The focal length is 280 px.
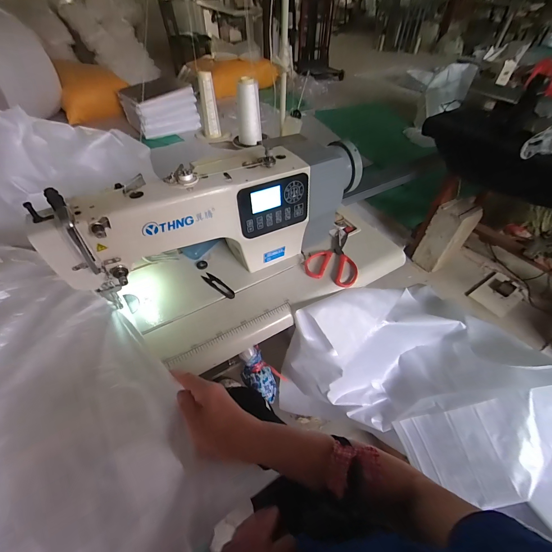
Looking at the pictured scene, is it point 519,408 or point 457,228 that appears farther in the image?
point 457,228

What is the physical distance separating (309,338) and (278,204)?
0.948 feet

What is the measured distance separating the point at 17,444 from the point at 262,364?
48.1 cm

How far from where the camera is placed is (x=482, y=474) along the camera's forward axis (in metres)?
0.606

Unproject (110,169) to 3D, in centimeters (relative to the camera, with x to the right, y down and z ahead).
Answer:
(-75.6, -48.6, 129.5)

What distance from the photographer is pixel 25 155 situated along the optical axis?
3.123ft

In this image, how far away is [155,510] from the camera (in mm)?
319

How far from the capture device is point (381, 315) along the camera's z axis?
656 millimetres

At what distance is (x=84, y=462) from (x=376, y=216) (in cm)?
203.9

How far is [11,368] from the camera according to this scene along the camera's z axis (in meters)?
0.466

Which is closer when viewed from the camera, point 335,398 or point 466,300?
point 335,398

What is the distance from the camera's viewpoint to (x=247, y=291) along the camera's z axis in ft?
2.022

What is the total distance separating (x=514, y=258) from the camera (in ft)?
5.145

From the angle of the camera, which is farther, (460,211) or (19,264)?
(460,211)

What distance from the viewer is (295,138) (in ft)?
2.139

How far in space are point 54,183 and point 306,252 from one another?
1015 mm

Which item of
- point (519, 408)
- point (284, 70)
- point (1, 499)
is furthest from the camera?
point (284, 70)

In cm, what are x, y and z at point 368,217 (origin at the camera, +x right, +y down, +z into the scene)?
(66.2, -41.9, 203.7)

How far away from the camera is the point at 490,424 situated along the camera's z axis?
0.603 meters

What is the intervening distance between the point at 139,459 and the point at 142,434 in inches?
1.17

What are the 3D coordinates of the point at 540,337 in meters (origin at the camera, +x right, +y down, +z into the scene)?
(1.259, 0.291, 1.352)

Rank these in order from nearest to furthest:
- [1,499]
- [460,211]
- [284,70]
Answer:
[1,499] < [284,70] < [460,211]

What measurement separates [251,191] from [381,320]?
41.1 cm
